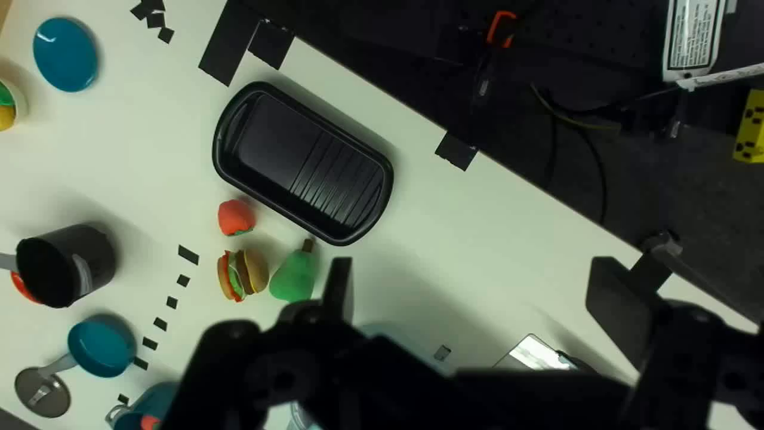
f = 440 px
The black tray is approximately 15 centimeters in width.
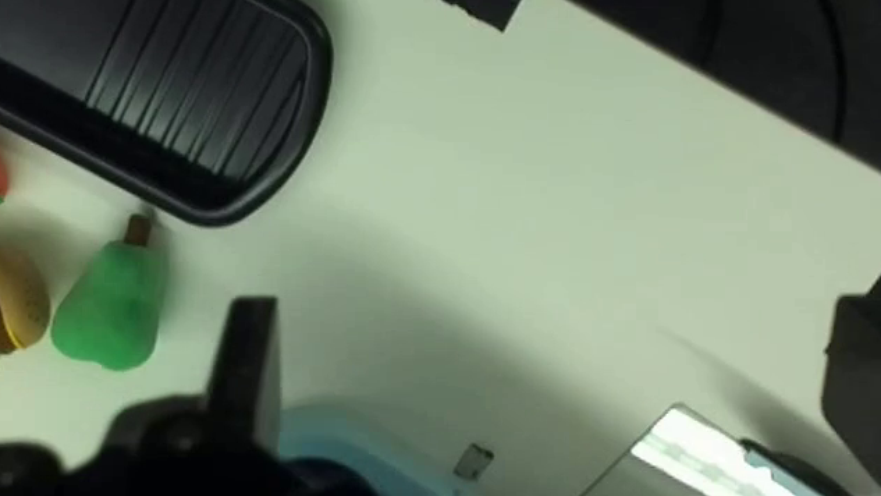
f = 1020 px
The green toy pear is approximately 6 centimeters in width.
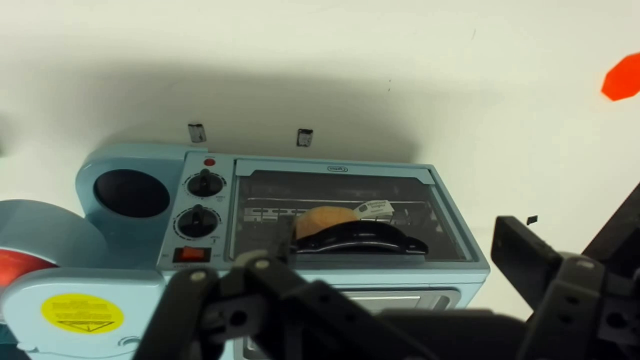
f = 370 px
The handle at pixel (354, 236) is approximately 3 centimeters in width.
